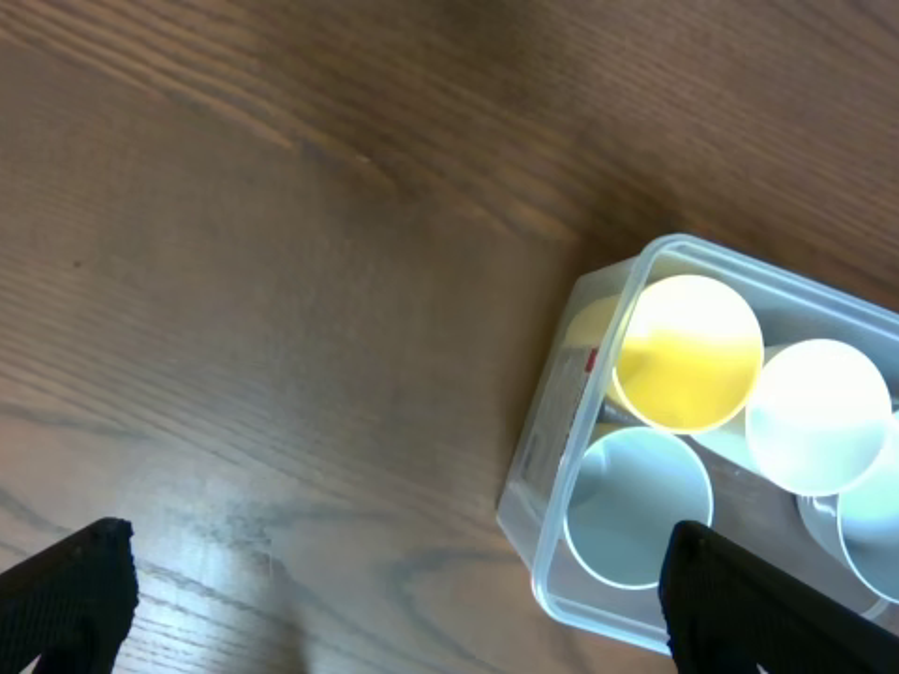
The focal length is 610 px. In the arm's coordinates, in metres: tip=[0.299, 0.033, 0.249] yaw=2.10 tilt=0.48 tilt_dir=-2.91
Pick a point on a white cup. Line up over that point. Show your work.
White cup: at (641, 487)
Where the gripper would land: (319, 398)
Offset right in the image ≈ 0.165 m
Offset up in the image ≈ -0.042 m
Image right, in the arm's axes = (cos(yaw), sin(yaw)) = (cos(2.10), sin(2.10)) = (-0.505, 0.863)
Image up, in the arm's axes = (-sin(yaw), cos(yaw)) = (-0.863, -0.505)
Move = offset right · image right + offset up · image up = 0.165 · (-0.505, 0.863) + (-0.042) · (-0.863, -0.505) = (-0.047, 0.164) m
Goal = tip + move = (0.299, 0.033) + (-0.047, 0.164) = (0.252, 0.197) m
Length of the move = √((-0.047)² + 0.164²) = 0.171 m
Lined up to begin with (within 0.02 m)? 0.171 ≥ 0.02, so no
